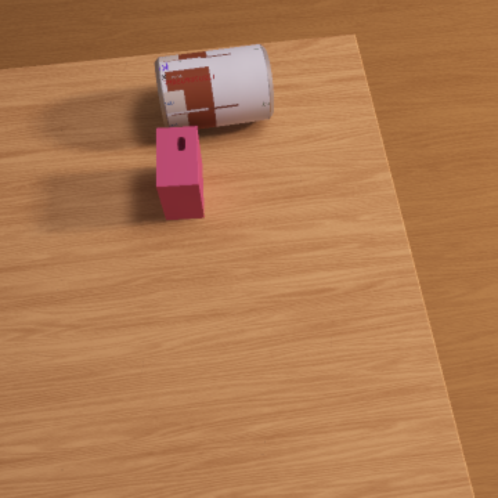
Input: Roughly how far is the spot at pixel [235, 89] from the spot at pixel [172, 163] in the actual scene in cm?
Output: 10.1 centimeters
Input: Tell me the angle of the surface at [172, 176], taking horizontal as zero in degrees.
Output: 0°
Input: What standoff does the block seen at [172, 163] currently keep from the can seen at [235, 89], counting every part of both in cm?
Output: 2.3 centimeters
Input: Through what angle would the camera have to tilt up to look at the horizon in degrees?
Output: 67°
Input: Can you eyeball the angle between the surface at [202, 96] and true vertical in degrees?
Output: 43°
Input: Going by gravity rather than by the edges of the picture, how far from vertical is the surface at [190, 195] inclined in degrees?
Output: 0°
